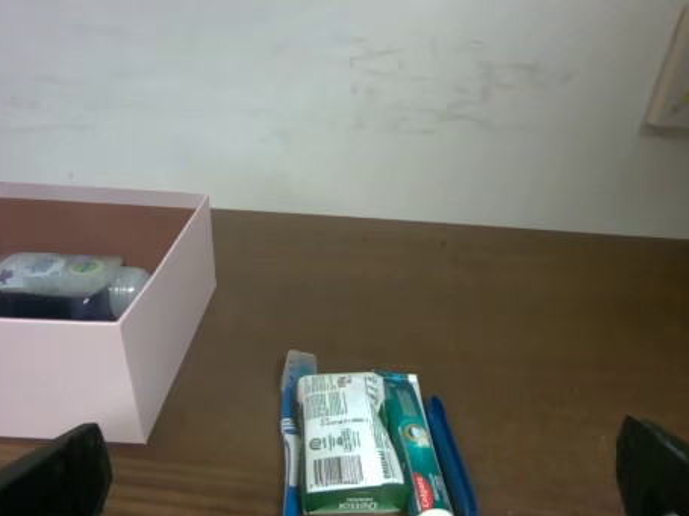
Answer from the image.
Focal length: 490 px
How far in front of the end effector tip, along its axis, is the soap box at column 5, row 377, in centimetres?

13.7 cm.

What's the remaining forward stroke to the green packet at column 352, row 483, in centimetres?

11.1 cm.

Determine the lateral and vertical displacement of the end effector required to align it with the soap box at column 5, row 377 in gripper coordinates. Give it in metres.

0.181 m to the left / 0.087 m down.

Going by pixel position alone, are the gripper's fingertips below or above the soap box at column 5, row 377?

Below.

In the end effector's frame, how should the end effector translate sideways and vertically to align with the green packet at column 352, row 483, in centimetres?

0.3 cm to the right / 13.2 cm down.

